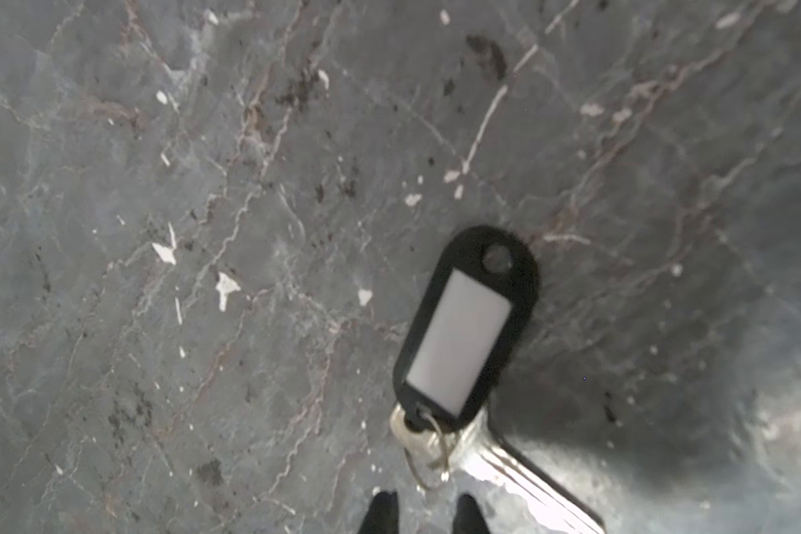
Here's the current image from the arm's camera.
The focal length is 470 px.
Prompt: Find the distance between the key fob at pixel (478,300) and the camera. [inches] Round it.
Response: 4

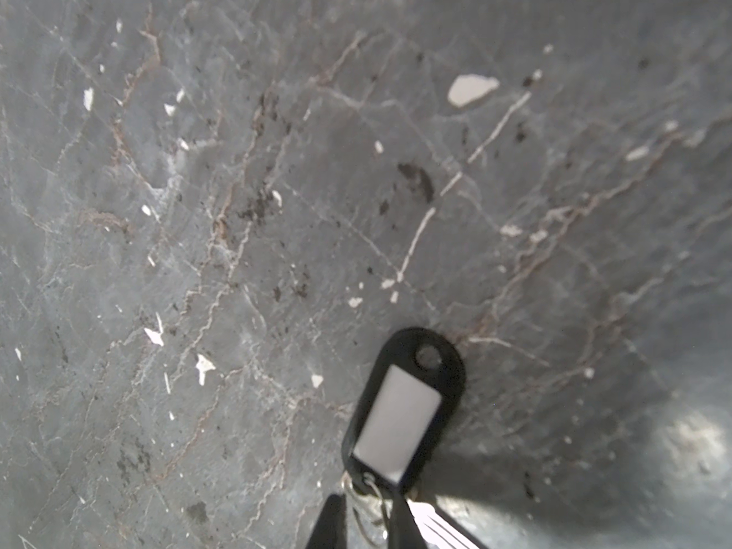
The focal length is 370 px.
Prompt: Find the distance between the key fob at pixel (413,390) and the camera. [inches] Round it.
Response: 4

